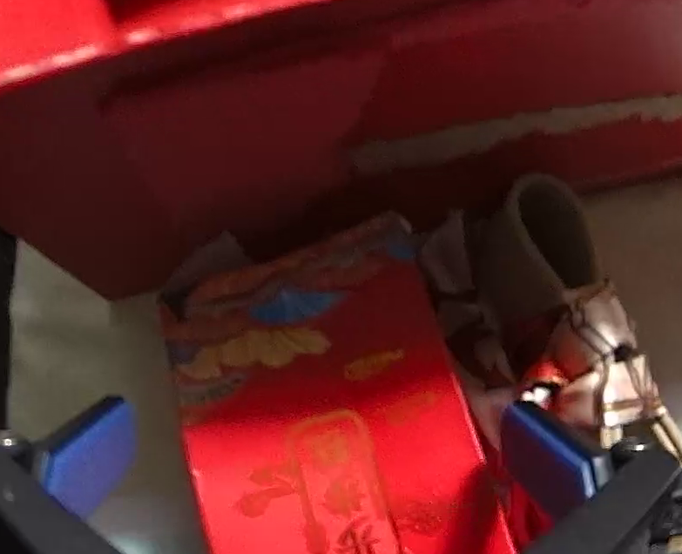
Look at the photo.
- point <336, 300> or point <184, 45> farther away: point <336, 300>
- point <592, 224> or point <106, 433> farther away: point <592, 224>
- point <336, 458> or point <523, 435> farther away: point <336, 458>
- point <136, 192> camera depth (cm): 17.8
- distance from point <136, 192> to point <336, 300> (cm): 6.7
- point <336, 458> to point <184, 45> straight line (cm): 11.5
